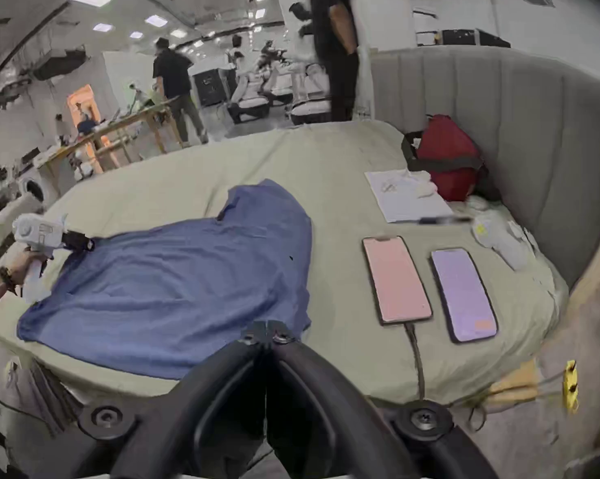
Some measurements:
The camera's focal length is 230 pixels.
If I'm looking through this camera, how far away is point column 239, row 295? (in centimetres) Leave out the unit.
32.2

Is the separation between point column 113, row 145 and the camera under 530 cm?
Yes.

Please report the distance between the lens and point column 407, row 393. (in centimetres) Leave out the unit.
21.3

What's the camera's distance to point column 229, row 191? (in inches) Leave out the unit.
21.7

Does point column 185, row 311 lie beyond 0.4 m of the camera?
No.

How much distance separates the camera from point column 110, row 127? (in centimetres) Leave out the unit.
143.4

